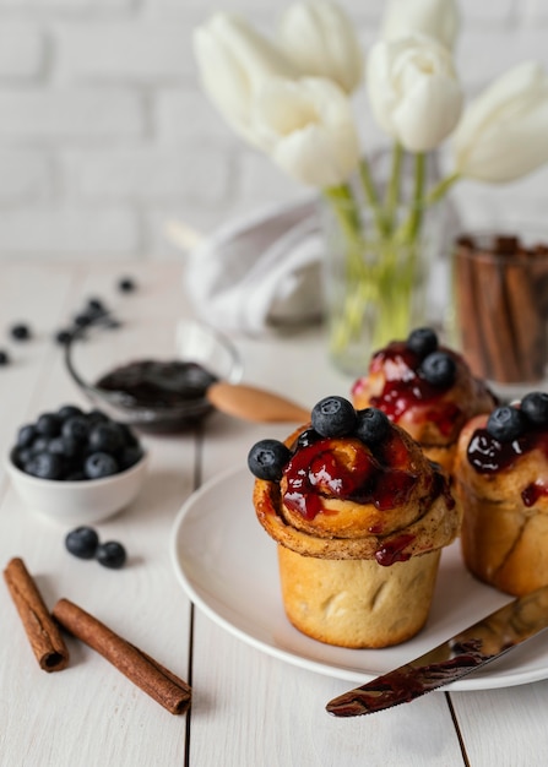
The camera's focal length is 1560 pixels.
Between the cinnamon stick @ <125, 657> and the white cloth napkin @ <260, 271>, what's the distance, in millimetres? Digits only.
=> 405
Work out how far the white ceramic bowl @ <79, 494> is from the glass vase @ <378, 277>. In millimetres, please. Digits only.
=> 252
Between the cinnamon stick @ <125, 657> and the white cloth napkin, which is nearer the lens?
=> cinnamon stick
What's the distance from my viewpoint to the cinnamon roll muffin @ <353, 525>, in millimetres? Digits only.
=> 632
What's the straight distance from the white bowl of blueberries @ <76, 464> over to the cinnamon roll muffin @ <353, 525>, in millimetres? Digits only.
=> 193
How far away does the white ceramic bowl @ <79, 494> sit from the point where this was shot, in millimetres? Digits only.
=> 752
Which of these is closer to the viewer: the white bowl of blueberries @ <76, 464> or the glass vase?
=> white bowl of blueberries
